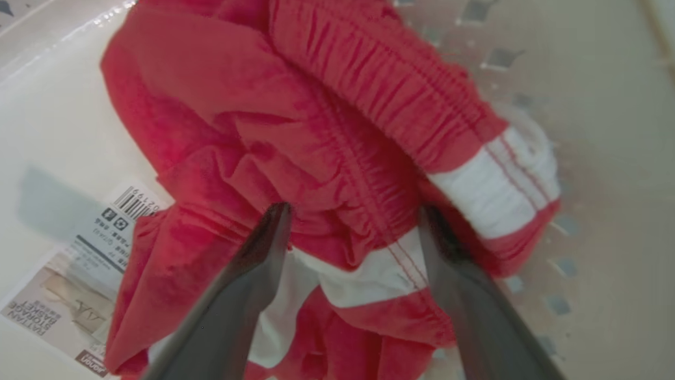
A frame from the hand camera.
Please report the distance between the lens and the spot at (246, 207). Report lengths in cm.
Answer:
11.4 centimeters
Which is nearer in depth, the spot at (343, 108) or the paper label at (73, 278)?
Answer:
the spot at (343, 108)
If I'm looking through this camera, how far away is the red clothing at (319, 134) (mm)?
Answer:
87 millimeters
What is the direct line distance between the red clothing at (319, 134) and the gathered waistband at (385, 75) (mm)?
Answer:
24 millimeters
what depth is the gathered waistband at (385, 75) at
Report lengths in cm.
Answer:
7.1 centimeters
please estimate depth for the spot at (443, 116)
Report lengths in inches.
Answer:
2.7 inches
